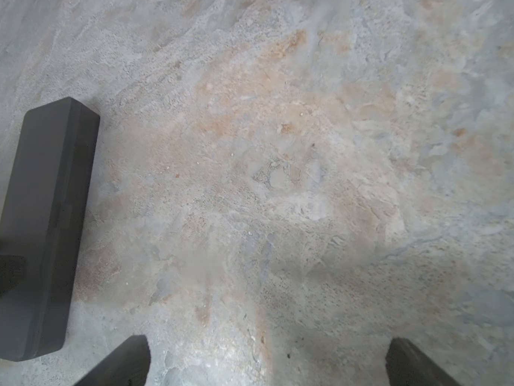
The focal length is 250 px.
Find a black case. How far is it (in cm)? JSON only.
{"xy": [20, 330], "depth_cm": 18.3}
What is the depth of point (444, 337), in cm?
11.6
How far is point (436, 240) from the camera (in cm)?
12.5
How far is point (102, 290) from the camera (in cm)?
19.6
